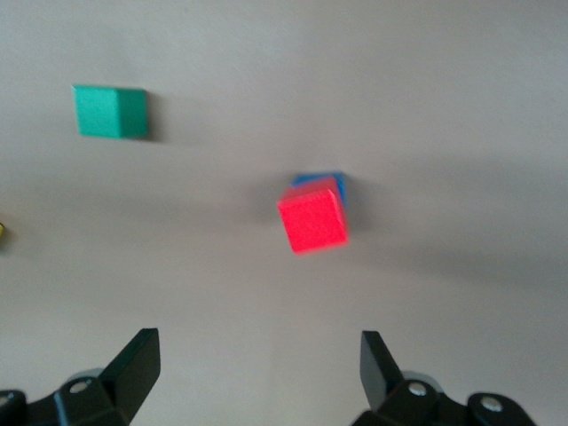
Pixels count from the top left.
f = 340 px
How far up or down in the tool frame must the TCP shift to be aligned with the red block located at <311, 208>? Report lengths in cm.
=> 5.0 centimeters up
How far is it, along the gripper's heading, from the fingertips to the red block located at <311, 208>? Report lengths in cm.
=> 13.6 centimeters
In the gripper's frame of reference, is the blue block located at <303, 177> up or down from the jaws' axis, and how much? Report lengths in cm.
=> 7.5 centimeters up
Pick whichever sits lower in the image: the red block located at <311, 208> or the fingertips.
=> the fingertips
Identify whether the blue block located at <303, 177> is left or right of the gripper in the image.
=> right
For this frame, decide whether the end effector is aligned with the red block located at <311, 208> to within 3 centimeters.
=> no
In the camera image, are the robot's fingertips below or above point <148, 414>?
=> above
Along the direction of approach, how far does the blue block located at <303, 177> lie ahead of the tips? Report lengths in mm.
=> 218 millimeters
